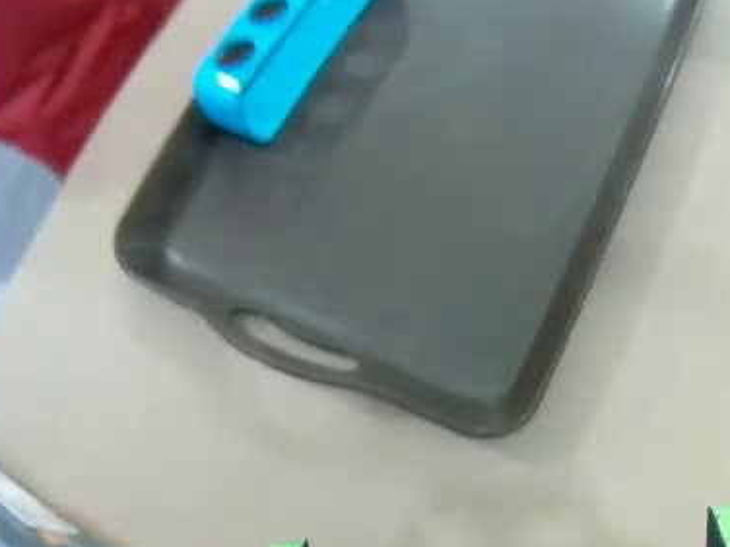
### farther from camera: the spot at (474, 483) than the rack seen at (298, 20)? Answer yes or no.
no

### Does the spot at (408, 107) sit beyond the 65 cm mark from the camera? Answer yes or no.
no

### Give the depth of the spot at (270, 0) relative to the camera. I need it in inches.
17.5 in

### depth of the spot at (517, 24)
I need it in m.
0.463 m

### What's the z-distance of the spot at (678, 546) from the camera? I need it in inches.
13.2 in

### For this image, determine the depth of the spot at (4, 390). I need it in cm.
46.1 cm

